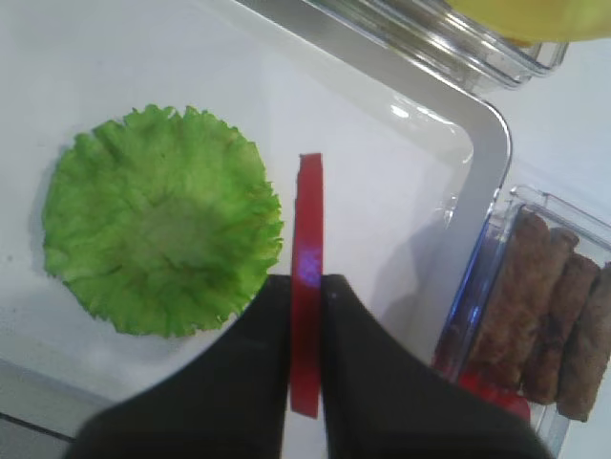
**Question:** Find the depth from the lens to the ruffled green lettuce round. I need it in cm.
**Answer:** 23.5 centimeters.

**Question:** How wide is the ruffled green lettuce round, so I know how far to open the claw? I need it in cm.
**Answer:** 11.2 centimeters.

